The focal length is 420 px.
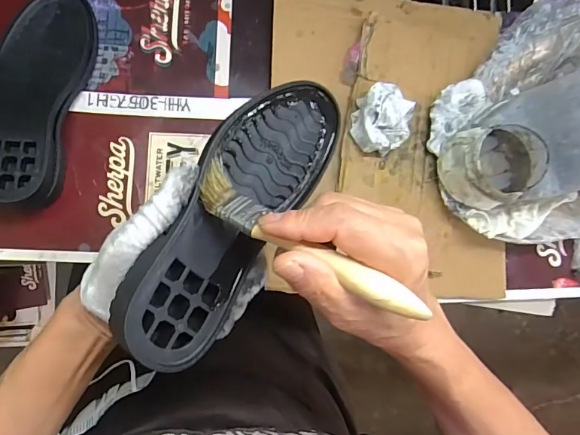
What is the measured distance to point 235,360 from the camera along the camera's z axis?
16.85 inches

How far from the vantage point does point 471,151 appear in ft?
1.319

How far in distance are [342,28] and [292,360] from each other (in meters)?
0.356

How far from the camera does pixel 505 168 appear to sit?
43.8 cm

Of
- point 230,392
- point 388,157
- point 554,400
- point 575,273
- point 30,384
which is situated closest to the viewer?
point 30,384

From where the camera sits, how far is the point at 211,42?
432mm

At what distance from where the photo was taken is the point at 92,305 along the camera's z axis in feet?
0.825

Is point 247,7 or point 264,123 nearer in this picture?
point 264,123

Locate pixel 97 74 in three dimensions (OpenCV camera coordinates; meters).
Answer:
(-0.196, -0.145, 0.412)

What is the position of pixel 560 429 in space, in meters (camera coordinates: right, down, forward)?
(0.853, 0.672, 1.423)

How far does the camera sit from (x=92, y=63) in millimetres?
405

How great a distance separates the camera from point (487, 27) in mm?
506

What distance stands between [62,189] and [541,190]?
45.7cm

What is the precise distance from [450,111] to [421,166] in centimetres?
6.2

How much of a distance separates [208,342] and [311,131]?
0.163 m

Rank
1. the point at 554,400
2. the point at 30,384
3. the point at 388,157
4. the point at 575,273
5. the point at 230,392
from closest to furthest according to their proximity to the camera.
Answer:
the point at 30,384 < the point at 230,392 < the point at 388,157 < the point at 575,273 < the point at 554,400

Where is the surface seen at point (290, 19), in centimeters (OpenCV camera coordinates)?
(-0.1, -20.3, 43.6)

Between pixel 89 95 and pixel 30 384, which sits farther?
pixel 89 95

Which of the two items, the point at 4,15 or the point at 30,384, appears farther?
the point at 4,15

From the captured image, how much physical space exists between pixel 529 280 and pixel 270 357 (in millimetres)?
300

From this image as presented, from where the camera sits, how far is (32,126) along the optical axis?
0.355 metres

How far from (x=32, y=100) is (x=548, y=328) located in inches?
60.17

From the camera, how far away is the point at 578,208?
49.2 cm
